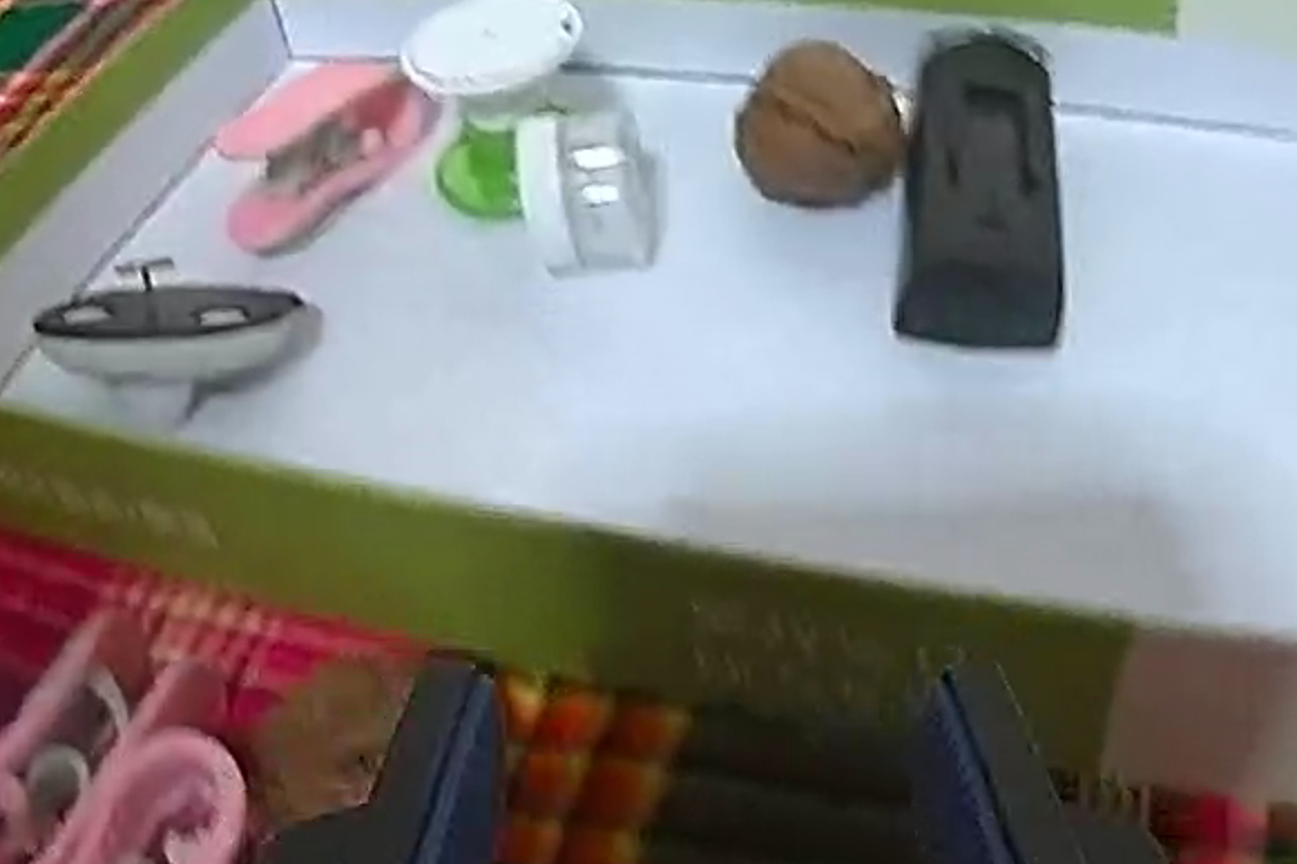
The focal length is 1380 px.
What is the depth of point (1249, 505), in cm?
18.7
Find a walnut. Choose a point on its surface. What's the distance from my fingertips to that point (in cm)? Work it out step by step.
Where the fingertips would meet: at (708, 737), depth ≈ 12.9 cm
Walnut: at (813, 137), depth ≈ 23.0 cm
Forward = object depth - fingertip depth = 23.0 - 12.9 = 10.1 cm
Right of the fingertips ≈ 1.9 cm
Down from the fingertips ≈ -7.4 cm
Straight-line distance = √(forward² + right² + down²) = √(10.1² + 1.9² + (-7.4)²) = 12.7 cm
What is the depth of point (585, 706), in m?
0.177
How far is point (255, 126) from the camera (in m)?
0.248
